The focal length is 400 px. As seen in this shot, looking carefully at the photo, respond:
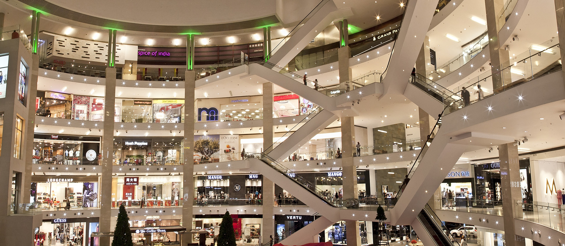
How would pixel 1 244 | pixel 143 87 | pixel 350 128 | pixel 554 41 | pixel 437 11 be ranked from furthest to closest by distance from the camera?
pixel 143 87 > pixel 350 128 > pixel 437 11 > pixel 1 244 > pixel 554 41

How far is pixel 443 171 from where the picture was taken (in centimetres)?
1479

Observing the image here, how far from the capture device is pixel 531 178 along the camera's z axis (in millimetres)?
22562

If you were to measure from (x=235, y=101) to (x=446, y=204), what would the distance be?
58.9 feet

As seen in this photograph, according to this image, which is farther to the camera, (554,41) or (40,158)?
(40,158)

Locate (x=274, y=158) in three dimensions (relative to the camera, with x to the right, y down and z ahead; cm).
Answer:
(-44, 198, 2281)

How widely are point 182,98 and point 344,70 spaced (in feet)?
46.0

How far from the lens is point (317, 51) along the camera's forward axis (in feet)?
96.1

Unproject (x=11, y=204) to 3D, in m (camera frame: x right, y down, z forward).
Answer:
(-10.85, 3.24, 16.17)

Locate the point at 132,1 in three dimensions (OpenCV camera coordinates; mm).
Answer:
(-9901, -7987, 26703)

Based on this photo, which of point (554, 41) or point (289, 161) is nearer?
point (554, 41)

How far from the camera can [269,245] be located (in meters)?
23.5

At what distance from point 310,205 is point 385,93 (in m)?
6.73

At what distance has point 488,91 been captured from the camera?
36.6 feet

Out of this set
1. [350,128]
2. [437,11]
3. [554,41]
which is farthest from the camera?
[350,128]

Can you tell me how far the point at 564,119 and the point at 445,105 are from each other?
3.93 m

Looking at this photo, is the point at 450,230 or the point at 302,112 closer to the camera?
the point at 450,230

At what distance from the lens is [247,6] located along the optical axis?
2681 centimetres

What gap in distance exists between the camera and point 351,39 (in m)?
28.2

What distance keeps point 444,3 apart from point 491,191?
1368cm

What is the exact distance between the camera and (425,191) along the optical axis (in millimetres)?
15617

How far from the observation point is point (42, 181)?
27672mm

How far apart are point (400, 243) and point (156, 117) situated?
58.6ft
